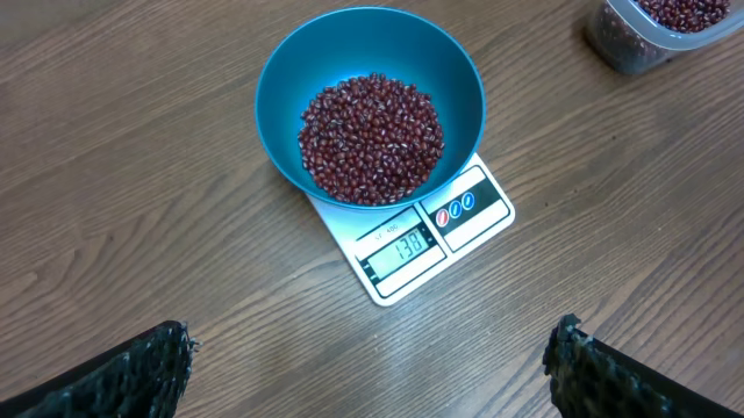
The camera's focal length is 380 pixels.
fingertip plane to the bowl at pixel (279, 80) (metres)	0.242
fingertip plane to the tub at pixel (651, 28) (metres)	0.306
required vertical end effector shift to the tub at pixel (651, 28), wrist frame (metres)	up: 0.071
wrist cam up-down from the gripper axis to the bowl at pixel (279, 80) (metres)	up: 0.033
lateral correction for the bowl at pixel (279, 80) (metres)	left: 0.074
